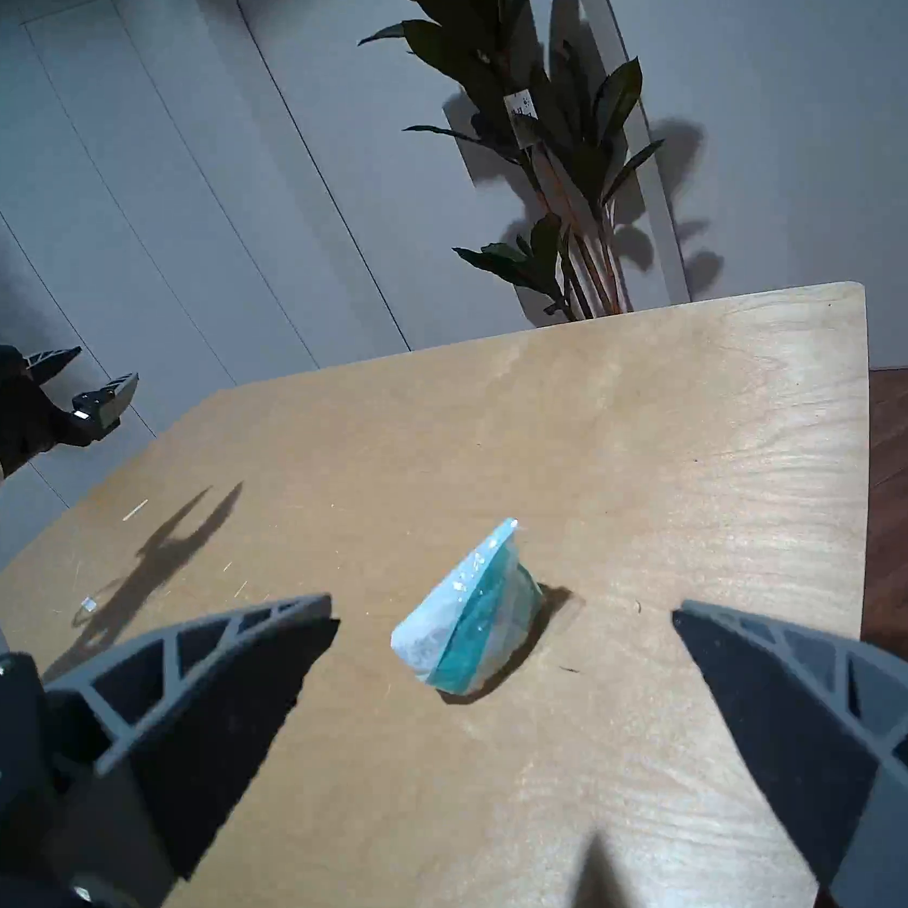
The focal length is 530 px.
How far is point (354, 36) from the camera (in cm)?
157.0
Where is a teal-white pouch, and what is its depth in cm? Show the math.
Pixel: (469, 622)
Edge pixels: (418, 676), (525, 570)
Size in the image = √((525 − 418)² + (676 − 570)²) = 151 px
True size ≈ 7.1 cm
Distance from the camera = focal length × true size / size in the image = 530 × 7.1 / 151 = 24.9 cm
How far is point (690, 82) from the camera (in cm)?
126.5
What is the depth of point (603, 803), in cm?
18.7
